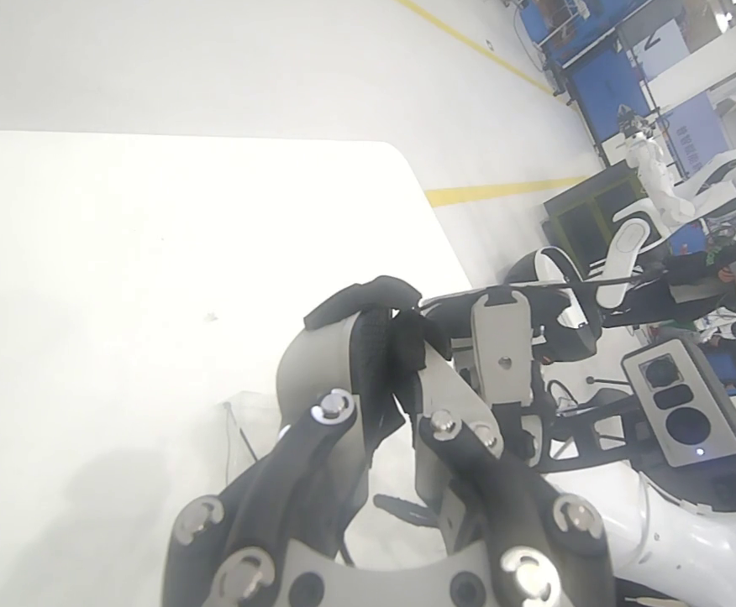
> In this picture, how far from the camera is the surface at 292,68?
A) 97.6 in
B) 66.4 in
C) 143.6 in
B
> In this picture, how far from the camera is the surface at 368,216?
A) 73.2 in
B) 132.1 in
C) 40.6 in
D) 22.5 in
D
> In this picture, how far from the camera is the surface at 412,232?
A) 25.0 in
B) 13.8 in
A
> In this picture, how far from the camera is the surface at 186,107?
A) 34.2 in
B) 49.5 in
B
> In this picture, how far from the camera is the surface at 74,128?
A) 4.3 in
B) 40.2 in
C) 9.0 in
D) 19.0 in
B
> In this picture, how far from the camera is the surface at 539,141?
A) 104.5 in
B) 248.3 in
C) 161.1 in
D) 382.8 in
C
